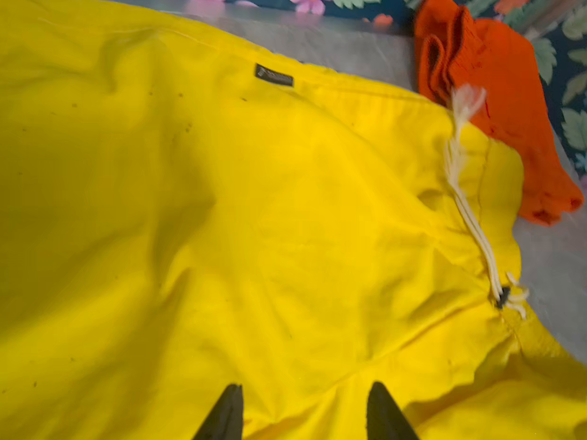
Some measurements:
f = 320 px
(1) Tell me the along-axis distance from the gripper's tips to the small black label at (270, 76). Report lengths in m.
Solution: 0.275 m
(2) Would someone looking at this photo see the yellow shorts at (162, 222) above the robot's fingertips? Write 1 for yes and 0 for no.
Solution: 1
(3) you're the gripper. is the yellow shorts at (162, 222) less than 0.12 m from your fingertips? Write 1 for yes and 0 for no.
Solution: 0
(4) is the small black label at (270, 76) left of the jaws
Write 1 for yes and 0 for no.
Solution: 1
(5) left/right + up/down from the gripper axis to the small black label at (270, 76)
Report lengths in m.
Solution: left: 0.032 m; up: 0.066 m
